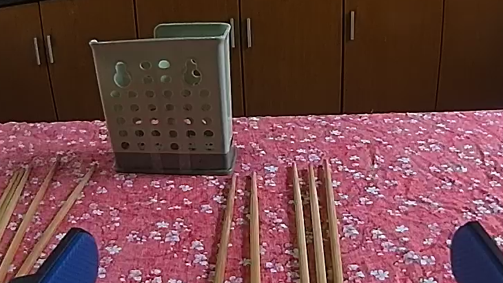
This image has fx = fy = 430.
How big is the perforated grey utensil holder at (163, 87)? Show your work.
Physical size ~ 15.8 cm
Edges: (159, 25), (165, 173)
Size in pixels = sqrt((165 - 159)**2 + (173 - 25)**2) = 148 px
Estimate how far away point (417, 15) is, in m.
1.585
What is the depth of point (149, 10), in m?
1.474
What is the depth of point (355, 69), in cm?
164.3
